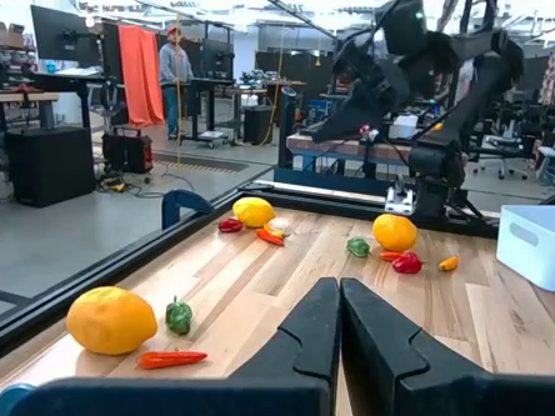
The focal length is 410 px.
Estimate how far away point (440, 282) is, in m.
0.538
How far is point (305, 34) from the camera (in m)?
4.876
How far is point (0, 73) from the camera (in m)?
3.332
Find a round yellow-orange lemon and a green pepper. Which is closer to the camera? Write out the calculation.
Round yellow-orange lemon: pixel (111, 324), depth ~ 33.9 cm
Green pepper: pixel (179, 310), depth ~ 39.7 cm
Comparison: 33.9 < 39.7
Closer to the camera: round yellow-orange lemon
